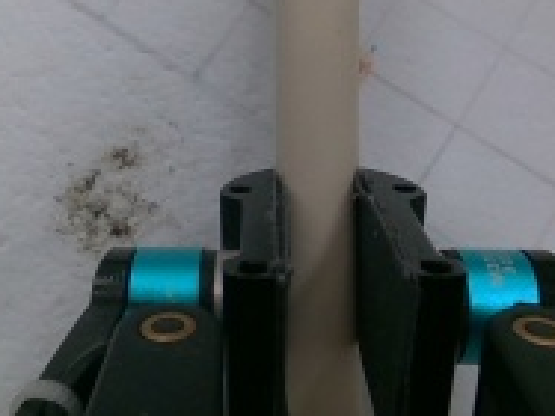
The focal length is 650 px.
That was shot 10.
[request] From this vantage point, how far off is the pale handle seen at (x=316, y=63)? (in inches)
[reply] 3.7
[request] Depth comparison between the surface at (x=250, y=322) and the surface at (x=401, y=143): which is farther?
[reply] surface at (x=401, y=143)
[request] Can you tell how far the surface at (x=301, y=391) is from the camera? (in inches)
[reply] 3.7
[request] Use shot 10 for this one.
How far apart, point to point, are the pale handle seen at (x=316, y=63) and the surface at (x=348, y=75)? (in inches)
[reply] 0.2
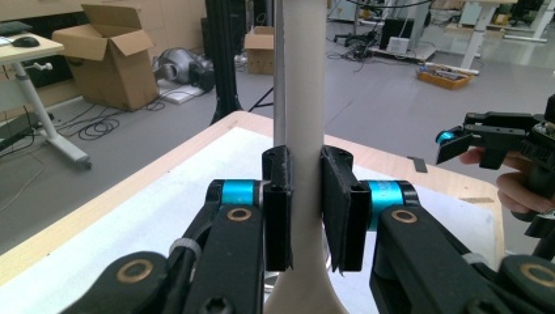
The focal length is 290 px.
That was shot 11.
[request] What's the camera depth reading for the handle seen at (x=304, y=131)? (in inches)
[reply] 3.8
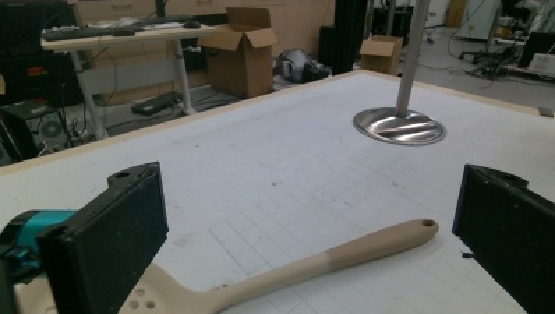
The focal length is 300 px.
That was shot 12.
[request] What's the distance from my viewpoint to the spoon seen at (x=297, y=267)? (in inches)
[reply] 10.0
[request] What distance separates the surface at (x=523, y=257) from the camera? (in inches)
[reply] 2.6
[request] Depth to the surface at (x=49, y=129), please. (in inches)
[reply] 57.9
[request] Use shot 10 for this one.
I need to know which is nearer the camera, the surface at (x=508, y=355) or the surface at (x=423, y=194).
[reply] surface at (x=508, y=355)
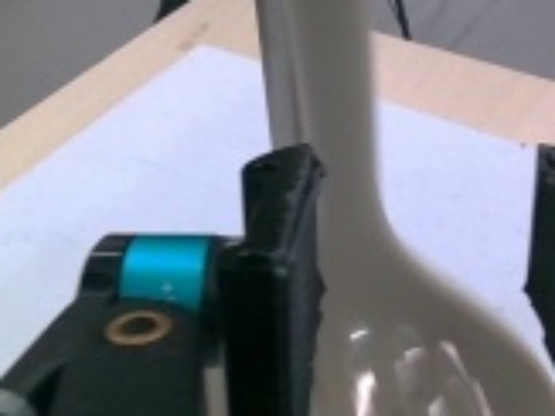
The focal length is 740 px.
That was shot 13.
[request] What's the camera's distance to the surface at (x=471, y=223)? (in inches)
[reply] 15.9
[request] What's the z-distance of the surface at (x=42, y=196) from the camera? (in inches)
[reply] 17.6
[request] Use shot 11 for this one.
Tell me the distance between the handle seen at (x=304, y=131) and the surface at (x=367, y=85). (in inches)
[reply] 108.4
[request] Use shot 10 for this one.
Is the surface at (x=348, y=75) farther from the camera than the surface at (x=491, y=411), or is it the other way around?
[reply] surface at (x=348, y=75)
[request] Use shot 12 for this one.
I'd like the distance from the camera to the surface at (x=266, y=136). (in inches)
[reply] 19.1
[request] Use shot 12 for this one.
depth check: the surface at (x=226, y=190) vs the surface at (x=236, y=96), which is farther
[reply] surface at (x=236, y=96)
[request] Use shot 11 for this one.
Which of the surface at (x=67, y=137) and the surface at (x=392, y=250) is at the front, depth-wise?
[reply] surface at (x=392, y=250)
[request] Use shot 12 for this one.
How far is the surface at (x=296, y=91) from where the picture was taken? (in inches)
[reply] 26.4
